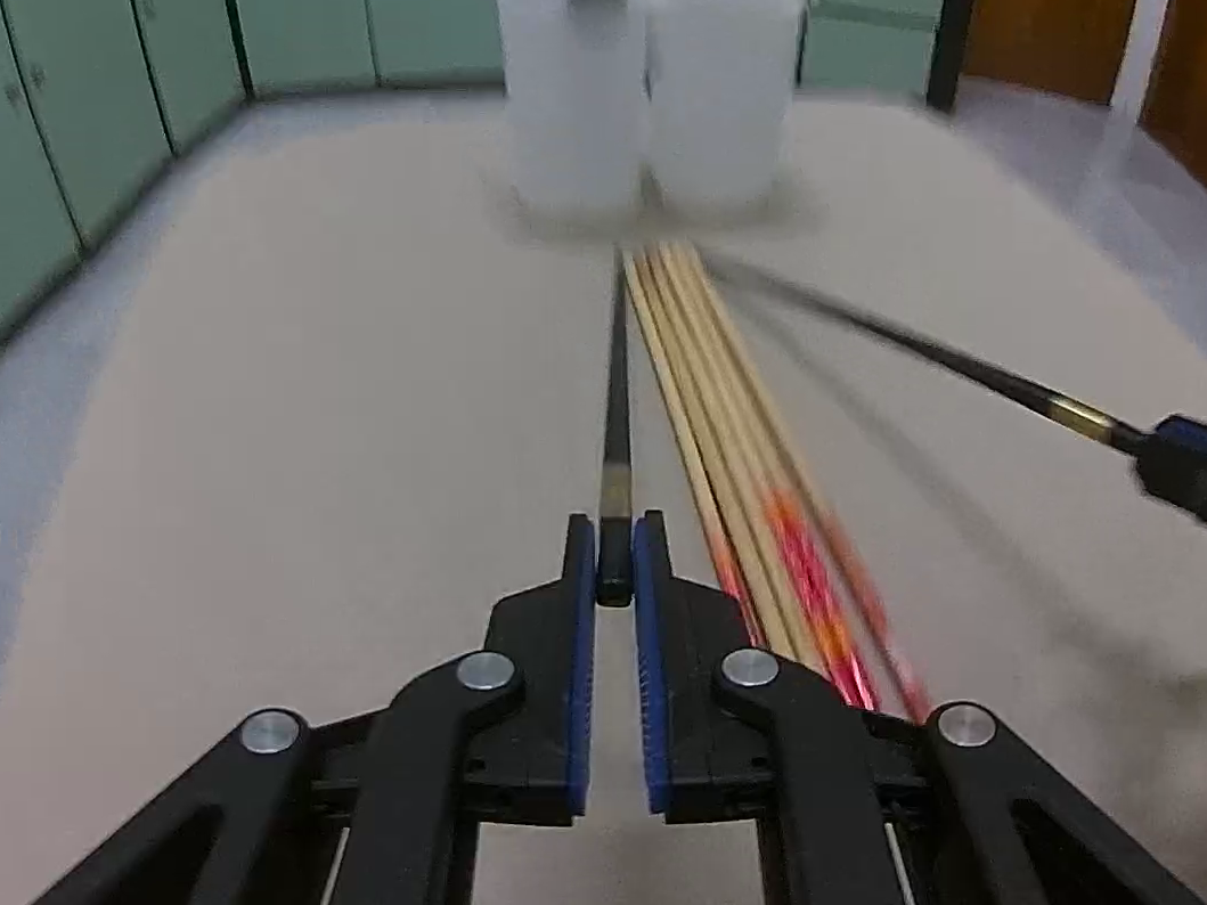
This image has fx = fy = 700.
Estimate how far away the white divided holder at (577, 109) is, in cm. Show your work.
Real size ≈ 6.7 cm
Edges: (507, 96), (643, 84)
Size in pixels = √((643 - 507)² + (96 - 84)²) = 137 px
Distance = focal length · real size / size in pixels = 700 · 6.7 / 137 = 34.2 cm
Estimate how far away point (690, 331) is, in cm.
29.0
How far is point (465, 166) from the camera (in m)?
0.414
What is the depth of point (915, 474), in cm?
23.5
